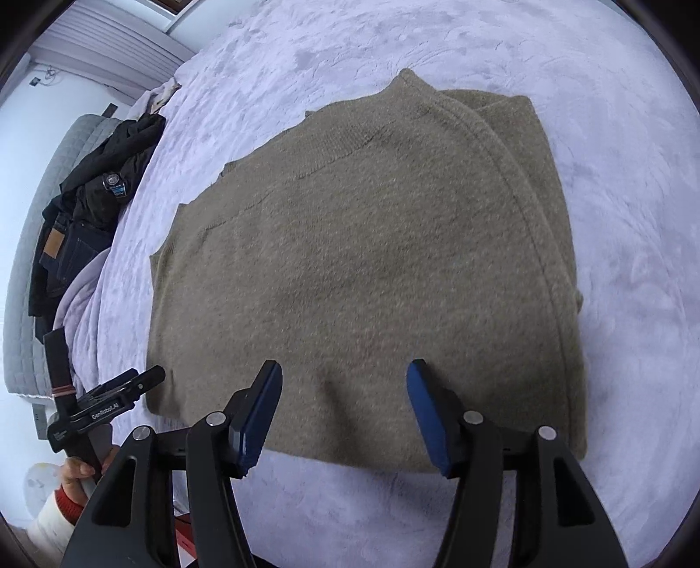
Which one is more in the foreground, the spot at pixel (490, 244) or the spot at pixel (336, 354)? the spot at pixel (490, 244)
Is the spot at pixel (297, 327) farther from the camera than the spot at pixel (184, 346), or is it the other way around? the spot at pixel (184, 346)
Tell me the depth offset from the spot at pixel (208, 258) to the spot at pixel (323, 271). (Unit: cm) -7.9 cm
